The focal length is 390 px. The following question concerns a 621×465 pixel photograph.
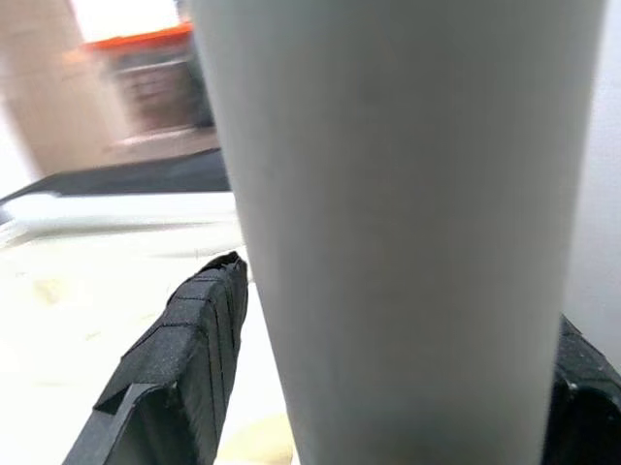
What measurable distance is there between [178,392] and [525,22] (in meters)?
0.066

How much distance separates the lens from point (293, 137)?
1.75 inches

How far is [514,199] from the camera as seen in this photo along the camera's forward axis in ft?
0.156

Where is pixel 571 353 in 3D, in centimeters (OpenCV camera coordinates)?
(4.3, 2.1, 6.4)

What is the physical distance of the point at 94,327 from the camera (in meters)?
0.262

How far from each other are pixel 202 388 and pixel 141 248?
0.337 metres

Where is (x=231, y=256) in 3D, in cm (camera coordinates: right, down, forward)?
(-2.0, 0.7, 9.9)

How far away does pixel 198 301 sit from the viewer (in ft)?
0.252

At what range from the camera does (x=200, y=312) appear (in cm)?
7.3

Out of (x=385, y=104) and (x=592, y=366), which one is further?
(x=592, y=366)

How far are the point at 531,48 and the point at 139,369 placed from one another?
0.069 meters

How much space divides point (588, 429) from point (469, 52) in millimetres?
58

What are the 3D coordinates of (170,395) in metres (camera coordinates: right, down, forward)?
(-0.021, 0.025, 0.060)

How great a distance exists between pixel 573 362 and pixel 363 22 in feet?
0.200

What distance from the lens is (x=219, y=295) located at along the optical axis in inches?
3.21

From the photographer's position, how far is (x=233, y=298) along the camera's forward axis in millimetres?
88

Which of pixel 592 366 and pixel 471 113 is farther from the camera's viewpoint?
pixel 592 366

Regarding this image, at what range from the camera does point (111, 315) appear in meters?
0.276

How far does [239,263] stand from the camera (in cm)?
9.7

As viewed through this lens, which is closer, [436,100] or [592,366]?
[436,100]
